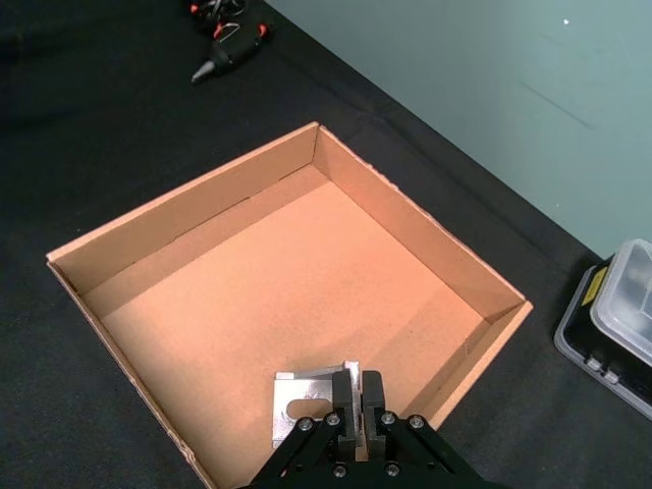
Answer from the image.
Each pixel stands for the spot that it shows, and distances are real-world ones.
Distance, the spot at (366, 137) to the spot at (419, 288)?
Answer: about 6.2 in
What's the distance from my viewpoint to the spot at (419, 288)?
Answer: about 11.4 in
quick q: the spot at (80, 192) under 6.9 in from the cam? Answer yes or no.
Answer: no
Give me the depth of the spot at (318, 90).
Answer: about 15.7 in
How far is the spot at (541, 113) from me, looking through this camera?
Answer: about 22.8 in
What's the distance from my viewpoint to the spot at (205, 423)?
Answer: about 8.5 in
